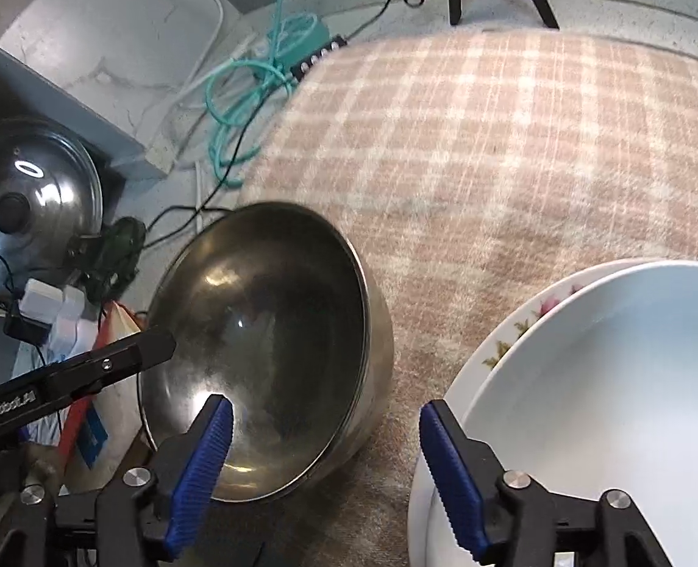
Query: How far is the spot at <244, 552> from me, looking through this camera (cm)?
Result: Approximately 21.8 cm.
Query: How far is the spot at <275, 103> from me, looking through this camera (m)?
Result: The depth is 0.395 m.
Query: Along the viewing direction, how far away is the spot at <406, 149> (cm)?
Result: Approximately 24.0 cm.
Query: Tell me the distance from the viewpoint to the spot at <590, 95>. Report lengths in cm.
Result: I'd estimate 18.9 cm.
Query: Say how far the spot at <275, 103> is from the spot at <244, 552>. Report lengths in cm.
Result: Estimated: 44.4 cm.
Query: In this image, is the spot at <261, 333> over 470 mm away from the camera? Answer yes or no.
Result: no
